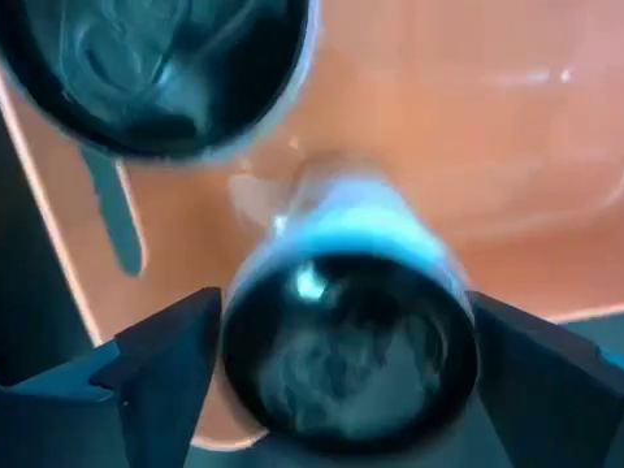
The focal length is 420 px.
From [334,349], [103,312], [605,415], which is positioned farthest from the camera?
[103,312]

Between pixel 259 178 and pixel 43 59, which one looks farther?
pixel 259 178

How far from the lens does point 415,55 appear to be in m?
0.210

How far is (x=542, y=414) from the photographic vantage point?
7.5 cm

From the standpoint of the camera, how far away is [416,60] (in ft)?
0.691

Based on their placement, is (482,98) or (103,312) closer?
(103,312)

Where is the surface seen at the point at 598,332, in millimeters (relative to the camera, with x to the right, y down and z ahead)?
(184, 63, 272)

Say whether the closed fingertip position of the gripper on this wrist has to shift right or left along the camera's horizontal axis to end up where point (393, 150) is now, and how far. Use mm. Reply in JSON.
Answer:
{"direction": "right", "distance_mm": 35}

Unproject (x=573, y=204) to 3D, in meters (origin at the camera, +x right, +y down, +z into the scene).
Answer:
(0.140, -0.016, 0.228)

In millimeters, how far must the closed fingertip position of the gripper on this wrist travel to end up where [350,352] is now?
25

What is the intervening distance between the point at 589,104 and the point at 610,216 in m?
0.060

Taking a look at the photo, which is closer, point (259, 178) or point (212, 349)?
point (212, 349)

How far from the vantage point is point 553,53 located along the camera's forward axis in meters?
0.212

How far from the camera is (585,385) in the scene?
65 mm

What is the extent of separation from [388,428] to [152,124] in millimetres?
74

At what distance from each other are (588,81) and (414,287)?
201 millimetres

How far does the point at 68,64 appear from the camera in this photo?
67 mm

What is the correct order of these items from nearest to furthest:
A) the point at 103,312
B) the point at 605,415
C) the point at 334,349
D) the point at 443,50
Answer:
the point at 605,415
the point at 334,349
the point at 103,312
the point at 443,50

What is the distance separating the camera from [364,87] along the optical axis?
0.214m

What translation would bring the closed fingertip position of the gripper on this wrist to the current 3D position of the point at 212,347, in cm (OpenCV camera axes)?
(-3.0, 0.6, -1.4)

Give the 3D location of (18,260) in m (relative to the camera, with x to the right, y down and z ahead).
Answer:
(-0.175, 0.016, 0.244)

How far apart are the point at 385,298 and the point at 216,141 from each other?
44 mm

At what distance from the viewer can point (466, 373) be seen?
0.087 metres

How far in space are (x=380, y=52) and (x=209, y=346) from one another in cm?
17.1

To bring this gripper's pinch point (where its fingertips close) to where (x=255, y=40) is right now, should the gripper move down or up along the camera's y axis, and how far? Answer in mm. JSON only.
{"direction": "up", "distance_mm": 51}

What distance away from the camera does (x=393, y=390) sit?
8.6 cm

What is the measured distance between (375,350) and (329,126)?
15.6cm
